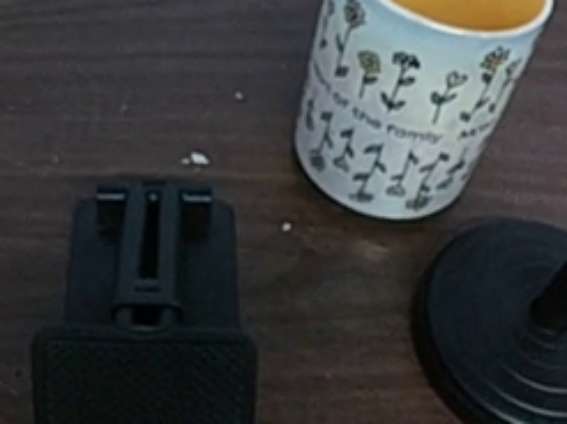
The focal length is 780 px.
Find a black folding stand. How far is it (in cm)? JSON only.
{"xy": [146, 395], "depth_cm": 22.8}
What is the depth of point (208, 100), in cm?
38.7
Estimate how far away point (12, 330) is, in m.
0.30
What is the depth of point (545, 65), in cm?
45.2
